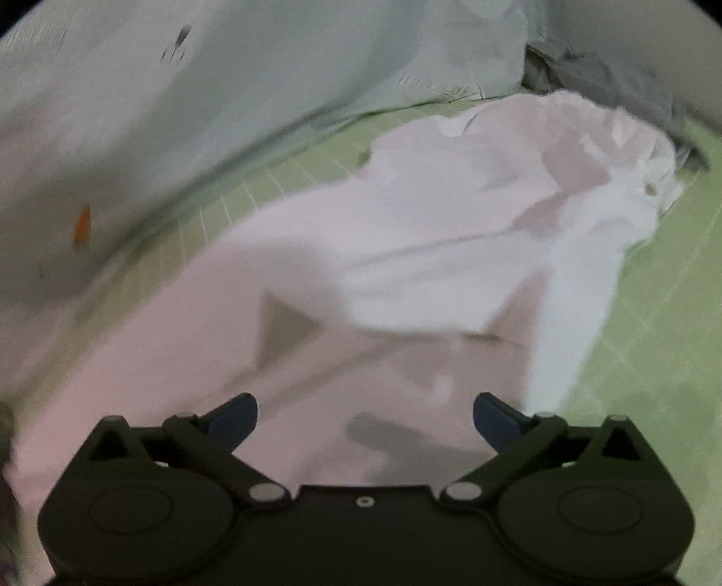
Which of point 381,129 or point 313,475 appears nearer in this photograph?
point 313,475

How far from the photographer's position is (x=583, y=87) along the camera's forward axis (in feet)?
1.101

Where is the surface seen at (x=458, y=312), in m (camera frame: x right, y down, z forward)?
(0.064, 0.000, 0.233)

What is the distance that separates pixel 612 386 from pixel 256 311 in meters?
0.284

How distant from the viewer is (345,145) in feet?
1.484

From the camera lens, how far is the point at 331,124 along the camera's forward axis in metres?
0.476

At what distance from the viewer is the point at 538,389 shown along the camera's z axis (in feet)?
0.641

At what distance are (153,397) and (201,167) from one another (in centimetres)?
33.6

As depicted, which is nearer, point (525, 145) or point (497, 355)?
point (497, 355)

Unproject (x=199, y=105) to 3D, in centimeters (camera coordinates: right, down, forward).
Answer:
(-22.8, -27.9, 35.2)

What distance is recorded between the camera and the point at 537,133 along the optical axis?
0.341 metres

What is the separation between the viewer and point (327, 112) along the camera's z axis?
0.457 metres

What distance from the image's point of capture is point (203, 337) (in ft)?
0.939

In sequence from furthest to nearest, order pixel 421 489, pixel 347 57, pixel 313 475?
pixel 347 57 → pixel 313 475 → pixel 421 489

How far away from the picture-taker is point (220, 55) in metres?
0.312

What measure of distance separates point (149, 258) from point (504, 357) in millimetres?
519

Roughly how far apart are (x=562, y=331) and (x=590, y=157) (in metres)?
0.236

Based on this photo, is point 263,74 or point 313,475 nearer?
point 313,475

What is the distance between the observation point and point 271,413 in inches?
9.59

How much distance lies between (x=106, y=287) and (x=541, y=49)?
2.688 feet

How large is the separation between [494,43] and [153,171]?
1.813ft

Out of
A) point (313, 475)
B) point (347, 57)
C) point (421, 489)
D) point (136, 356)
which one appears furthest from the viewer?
point (347, 57)

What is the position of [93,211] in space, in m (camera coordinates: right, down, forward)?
(-0.402, -0.148, 0.356)
